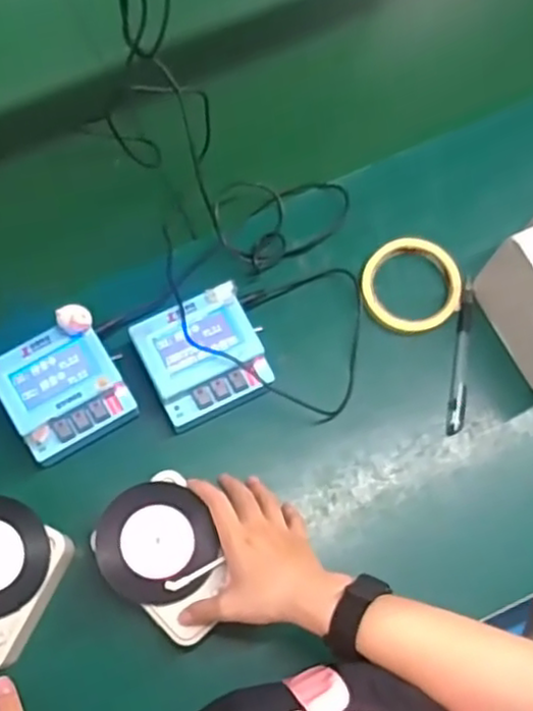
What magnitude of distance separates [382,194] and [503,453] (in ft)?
0.935

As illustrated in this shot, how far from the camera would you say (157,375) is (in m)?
0.610

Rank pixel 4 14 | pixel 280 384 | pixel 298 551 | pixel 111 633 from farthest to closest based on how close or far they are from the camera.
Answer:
pixel 4 14, pixel 280 384, pixel 111 633, pixel 298 551

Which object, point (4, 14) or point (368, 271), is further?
point (4, 14)

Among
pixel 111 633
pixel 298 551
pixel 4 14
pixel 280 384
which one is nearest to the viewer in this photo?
pixel 298 551

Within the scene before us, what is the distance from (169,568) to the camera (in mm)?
542

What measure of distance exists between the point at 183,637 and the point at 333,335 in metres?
0.311

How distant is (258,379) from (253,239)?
0.515 ft

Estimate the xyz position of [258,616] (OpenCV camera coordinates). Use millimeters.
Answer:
(-6, 196, 492)

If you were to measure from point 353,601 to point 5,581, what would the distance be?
28.5 centimetres

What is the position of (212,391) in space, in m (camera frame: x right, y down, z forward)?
(-0.049, 0.035, 0.616)

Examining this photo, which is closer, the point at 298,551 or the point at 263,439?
the point at 298,551

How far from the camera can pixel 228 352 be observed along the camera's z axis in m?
0.617

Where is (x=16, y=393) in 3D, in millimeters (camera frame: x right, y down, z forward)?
(-219, 35, 596)

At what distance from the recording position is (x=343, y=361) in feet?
2.177

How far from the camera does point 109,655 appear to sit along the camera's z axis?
0.580 meters

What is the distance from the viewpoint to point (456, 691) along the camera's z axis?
1.315 feet

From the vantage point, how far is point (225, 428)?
0.634 m

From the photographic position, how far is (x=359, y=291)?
69.0 cm

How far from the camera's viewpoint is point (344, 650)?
0.452 metres

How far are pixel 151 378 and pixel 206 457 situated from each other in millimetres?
88

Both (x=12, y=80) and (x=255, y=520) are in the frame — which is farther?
(x=12, y=80)

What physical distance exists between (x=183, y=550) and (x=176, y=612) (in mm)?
51
